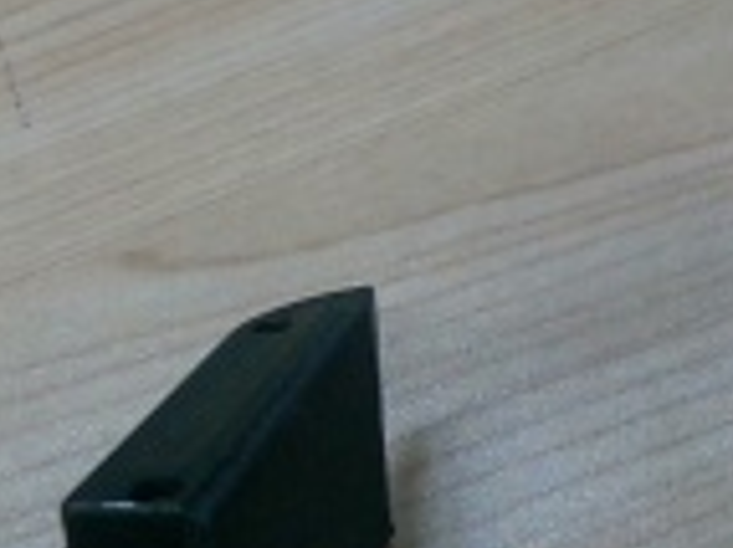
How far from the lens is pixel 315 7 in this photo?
0.465 ft

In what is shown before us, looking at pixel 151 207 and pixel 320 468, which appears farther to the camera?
pixel 151 207

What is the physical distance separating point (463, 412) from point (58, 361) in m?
0.042

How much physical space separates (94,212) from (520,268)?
4.7cm

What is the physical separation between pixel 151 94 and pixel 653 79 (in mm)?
58

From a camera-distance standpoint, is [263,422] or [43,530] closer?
[263,422]

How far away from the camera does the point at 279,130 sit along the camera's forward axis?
0.133 metres

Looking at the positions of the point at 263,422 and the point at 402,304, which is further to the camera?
the point at 402,304

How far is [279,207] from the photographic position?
127 millimetres

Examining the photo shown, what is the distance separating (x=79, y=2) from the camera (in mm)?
149

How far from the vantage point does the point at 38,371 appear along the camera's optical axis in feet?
0.402

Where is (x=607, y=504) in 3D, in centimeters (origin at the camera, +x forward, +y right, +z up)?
(10.2, 2.2, -2.2)

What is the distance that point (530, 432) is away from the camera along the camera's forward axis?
0.107 m

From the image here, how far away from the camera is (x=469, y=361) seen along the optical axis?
0.370 ft

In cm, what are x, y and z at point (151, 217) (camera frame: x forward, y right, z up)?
(13.0, -2.2, 0.6)

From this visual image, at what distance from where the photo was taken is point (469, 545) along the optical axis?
10.3 centimetres

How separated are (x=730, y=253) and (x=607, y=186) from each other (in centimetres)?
1.6

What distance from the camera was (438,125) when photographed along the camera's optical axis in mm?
129

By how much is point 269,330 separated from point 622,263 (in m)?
0.041

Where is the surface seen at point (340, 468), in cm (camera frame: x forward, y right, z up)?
(8.5, -0.2, -1.4)

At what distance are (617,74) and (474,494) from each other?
53 mm
